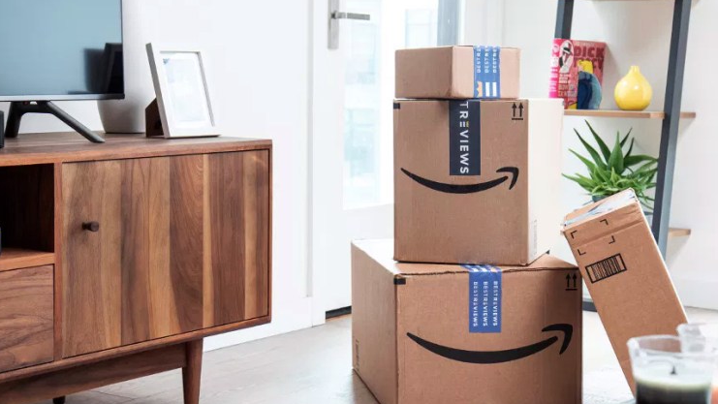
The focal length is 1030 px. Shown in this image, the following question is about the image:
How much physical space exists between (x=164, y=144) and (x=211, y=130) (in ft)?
0.94

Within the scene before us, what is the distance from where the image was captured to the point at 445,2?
408 cm

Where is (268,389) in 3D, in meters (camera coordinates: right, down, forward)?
(-0.24, 0.49, 2.71)

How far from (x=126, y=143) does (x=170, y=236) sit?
0.22 metres

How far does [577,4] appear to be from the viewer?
415 centimetres

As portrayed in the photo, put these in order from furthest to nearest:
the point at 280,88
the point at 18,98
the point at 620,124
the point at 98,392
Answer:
the point at 620,124 → the point at 280,88 → the point at 98,392 → the point at 18,98

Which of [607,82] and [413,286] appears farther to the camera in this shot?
[607,82]

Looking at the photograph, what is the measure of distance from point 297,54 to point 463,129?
42.1 inches

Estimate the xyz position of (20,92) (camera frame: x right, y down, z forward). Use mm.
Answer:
(-708, -229, 2183)

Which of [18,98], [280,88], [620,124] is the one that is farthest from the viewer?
[620,124]

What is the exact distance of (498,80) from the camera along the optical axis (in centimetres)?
244

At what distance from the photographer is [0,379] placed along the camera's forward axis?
1.93 metres

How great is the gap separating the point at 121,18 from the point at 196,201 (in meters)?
0.48

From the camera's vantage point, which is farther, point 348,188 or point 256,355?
point 348,188

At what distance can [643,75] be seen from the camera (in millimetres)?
3975

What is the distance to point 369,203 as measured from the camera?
12.3ft

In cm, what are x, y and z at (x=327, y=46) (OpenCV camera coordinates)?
(-10, -52, 346)

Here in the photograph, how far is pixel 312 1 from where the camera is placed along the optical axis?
3382 mm

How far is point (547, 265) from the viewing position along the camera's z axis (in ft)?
7.98

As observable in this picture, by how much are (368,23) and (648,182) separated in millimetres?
1187

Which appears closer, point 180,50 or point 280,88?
point 180,50

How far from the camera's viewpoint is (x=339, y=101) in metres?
3.53

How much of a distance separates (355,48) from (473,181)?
1.33 metres
